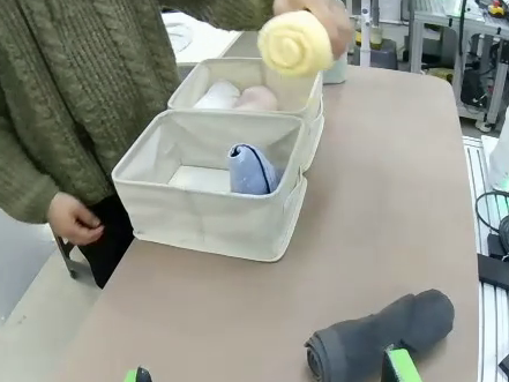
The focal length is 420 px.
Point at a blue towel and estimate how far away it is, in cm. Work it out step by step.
Position in the image: (254, 175)
Endpoints: (254, 148), (254, 194)
Size in pixels = 194 − 148 = 46 px
Physical size ≈ 6.8 cm
Distance from the camera = focal length × physical size ÷ size in pixels = 420 × 6.8 ÷ 46 = 62.1 cm
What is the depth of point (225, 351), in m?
0.577
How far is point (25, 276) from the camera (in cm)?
194.4
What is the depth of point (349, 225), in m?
0.695
